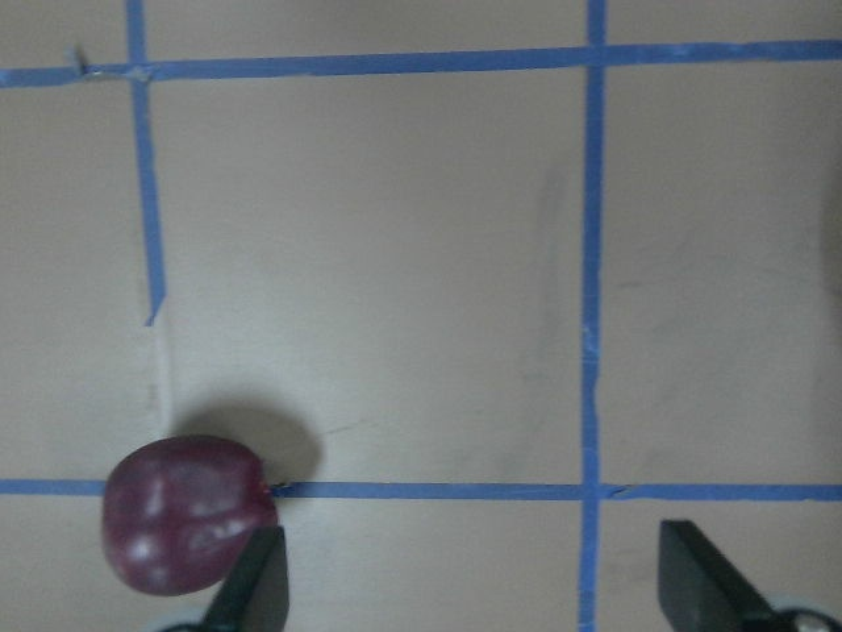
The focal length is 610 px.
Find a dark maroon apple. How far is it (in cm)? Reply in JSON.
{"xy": [186, 500], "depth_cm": 30.7}
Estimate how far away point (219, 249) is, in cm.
33.9
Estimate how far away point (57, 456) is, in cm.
36.6
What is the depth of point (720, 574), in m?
0.118
